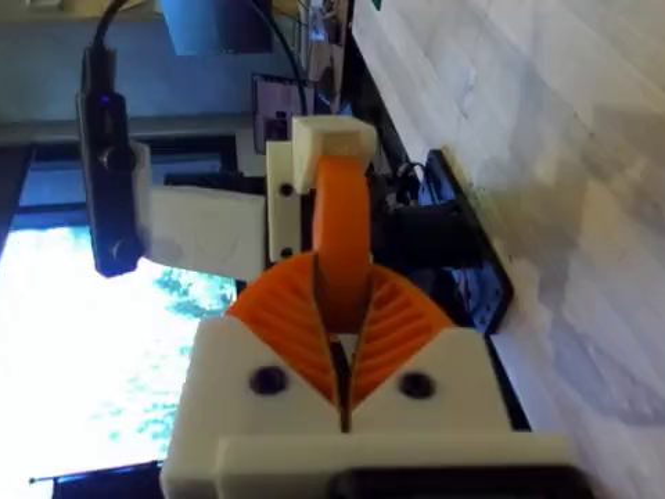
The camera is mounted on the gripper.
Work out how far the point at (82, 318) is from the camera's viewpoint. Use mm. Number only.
2964
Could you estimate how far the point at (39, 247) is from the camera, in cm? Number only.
316.7
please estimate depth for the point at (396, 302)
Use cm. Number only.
17.1
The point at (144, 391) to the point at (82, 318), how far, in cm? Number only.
59.4
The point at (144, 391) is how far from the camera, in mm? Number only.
2800
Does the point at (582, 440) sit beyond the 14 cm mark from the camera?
Yes
